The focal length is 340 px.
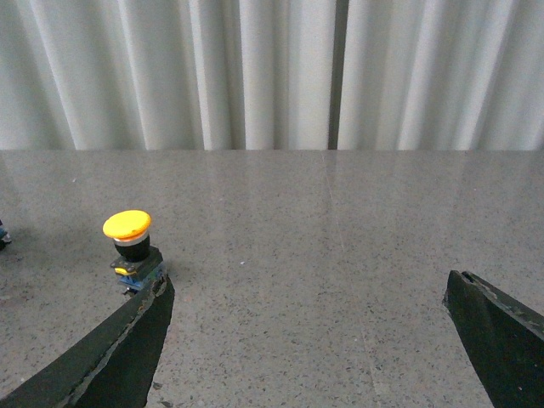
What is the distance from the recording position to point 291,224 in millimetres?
426

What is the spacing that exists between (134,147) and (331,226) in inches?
19.42

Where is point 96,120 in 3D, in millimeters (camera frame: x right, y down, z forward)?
(-348, -174, 664)

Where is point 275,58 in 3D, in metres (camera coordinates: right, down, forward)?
(0.007, -0.272, 0.613)

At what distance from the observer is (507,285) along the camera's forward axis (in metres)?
0.332

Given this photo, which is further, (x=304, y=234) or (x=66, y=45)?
(x=66, y=45)

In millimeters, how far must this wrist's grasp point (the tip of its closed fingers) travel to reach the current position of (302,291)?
233

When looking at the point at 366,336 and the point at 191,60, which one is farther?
the point at 191,60

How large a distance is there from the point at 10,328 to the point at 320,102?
556 mm

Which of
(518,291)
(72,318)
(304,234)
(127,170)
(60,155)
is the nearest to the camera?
(72,318)

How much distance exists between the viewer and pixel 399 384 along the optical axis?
243 millimetres

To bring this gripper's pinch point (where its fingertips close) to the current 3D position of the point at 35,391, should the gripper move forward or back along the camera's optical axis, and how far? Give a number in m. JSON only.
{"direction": "back", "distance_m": 0.041}

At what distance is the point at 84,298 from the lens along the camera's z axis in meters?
0.316

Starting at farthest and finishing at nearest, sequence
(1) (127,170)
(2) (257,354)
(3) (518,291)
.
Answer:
1. (1) (127,170)
2. (3) (518,291)
3. (2) (257,354)

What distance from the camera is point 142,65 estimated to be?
596 millimetres

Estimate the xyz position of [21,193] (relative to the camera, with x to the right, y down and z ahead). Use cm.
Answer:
(-37.9, -2.2, 50.7)

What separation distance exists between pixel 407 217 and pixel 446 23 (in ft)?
1.172

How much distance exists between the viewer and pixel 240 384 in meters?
0.243

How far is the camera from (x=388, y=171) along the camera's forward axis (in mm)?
568

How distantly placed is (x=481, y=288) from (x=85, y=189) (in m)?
0.548

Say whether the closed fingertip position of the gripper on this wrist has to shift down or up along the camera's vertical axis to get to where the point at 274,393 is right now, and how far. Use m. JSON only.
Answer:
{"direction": "down", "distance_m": 0.109}

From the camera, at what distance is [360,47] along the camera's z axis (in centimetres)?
57.3

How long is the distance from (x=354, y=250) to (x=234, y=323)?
0.162 meters

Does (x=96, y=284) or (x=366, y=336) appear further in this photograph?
(x=96, y=284)

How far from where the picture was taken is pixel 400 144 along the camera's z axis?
0.666m

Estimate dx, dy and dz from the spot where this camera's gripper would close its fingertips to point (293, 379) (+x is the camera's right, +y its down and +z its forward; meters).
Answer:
(0.008, 0.103, 0.146)

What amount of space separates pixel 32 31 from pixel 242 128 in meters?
0.404
